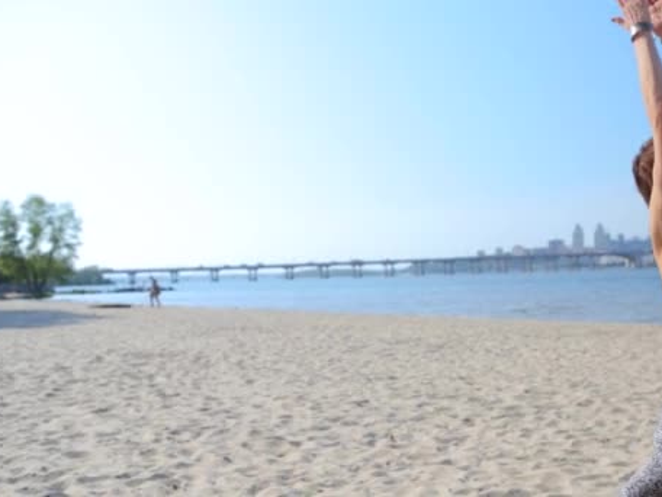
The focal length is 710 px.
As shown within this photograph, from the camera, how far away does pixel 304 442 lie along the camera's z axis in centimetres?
546

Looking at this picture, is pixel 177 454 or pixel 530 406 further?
pixel 530 406

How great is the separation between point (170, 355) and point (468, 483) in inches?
324

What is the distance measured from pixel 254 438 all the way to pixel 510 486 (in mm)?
2178

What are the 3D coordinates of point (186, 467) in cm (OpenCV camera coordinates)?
(-96, 146, 484)

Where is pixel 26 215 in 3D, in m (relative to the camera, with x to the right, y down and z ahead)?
(-27.64, -2.97, 66.88)

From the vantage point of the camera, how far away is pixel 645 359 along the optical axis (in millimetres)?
10632

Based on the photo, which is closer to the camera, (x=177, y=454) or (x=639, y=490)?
(x=639, y=490)

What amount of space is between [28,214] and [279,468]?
6788cm

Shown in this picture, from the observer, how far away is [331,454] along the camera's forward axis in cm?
509

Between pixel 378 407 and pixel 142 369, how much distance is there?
4.32m

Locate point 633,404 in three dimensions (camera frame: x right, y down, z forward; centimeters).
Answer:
(291, 150, 670)

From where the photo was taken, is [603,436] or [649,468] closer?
[649,468]

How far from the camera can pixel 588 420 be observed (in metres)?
6.01

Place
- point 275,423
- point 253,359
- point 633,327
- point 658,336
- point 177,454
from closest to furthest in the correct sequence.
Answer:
1. point 177,454
2. point 275,423
3. point 253,359
4. point 658,336
5. point 633,327

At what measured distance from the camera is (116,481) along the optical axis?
4555mm

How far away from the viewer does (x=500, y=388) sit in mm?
7841

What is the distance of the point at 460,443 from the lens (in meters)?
5.31

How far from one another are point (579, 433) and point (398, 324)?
47.4 ft

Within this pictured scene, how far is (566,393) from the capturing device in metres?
7.47

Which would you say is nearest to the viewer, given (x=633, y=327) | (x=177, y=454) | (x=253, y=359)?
(x=177, y=454)

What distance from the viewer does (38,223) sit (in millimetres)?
67009

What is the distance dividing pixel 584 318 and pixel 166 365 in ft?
64.6
